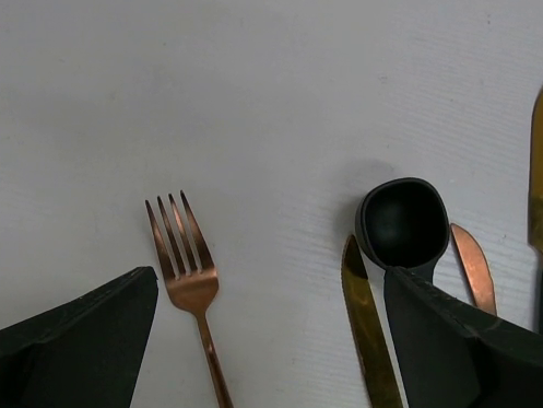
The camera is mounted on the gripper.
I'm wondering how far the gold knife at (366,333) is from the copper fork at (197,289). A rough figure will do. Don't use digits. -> Nine centimetres
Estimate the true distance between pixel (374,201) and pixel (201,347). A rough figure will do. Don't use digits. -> Eleven centimetres
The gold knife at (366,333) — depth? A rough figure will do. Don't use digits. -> Twenty-two centimetres
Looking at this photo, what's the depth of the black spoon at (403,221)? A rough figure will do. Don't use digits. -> Twenty-two centimetres
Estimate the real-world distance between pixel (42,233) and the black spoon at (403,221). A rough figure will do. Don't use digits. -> Nineteen centimetres
